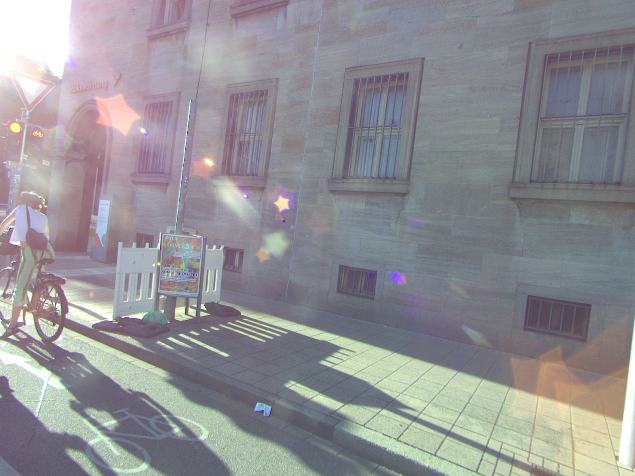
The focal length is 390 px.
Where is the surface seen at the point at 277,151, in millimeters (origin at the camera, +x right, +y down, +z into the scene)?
(-893, -1855, 8829)

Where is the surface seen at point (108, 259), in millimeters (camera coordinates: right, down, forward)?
(-6061, 604, 11395)

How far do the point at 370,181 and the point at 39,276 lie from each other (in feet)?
17.5

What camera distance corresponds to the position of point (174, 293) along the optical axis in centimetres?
578

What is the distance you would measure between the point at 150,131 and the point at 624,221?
11.2 m

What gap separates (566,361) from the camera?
562 centimetres

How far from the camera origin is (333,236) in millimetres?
7875

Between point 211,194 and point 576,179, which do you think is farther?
point 211,194

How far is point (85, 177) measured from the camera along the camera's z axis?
47.7 ft

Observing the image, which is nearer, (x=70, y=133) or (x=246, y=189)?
(x=246, y=189)

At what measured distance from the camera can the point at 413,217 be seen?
7045 mm

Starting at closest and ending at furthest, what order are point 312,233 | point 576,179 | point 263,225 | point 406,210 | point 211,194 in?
point 576,179
point 406,210
point 312,233
point 263,225
point 211,194

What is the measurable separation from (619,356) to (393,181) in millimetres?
4233

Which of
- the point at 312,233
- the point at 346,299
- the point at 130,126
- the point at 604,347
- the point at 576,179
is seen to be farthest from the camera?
the point at 130,126

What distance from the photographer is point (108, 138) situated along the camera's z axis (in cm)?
1238

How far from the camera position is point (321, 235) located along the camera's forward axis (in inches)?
316

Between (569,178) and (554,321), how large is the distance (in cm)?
215

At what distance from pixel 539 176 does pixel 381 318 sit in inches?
138

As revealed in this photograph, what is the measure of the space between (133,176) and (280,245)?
5.66 metres

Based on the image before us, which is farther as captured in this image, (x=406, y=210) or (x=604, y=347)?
(x=406, y=210)

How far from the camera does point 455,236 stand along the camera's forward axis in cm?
664

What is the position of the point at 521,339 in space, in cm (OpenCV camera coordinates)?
(314, 151, 595)

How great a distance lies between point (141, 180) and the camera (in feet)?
36.7
